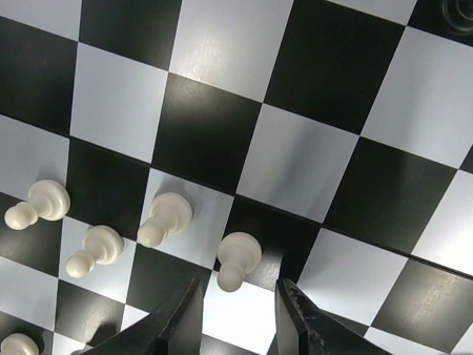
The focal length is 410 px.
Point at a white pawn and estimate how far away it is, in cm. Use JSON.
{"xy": [48, 202], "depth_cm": 15.2}
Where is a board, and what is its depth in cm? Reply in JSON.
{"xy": [389, 149], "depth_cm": 12.6}
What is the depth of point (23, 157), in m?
0.154
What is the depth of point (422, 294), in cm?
14.5
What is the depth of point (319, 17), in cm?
11.5
